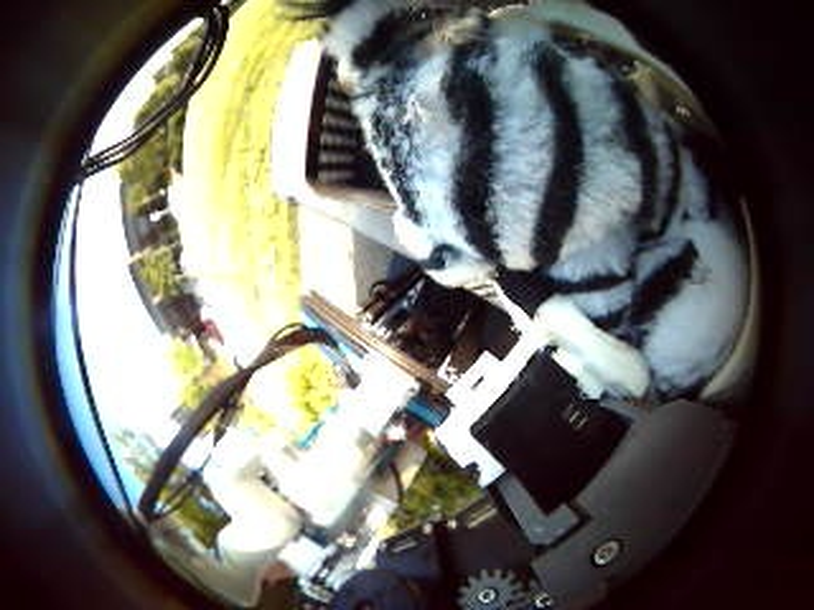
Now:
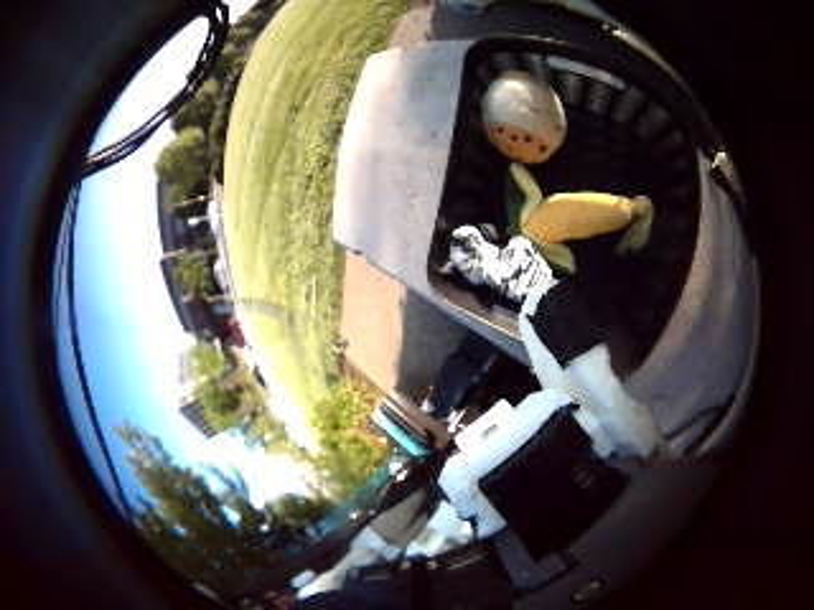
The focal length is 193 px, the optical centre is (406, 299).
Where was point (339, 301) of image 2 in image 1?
[298, 264]
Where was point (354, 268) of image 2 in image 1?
[307, 229]
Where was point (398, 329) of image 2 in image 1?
[350, 281]
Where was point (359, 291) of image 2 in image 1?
[314, 251]
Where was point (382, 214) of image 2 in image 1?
[302, 162]
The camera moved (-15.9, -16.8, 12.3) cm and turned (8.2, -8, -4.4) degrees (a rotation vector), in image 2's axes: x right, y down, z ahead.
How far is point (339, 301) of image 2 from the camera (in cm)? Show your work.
In image 1: (298, 264)
Lens distortion: too large to triangulate
Depth by eye ~ 179.3 cm
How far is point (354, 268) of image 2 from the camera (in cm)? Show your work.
In image 1: (307, 229)
Lens distortion: too large to triangulate
Depth by eye ~ 148.0 cm
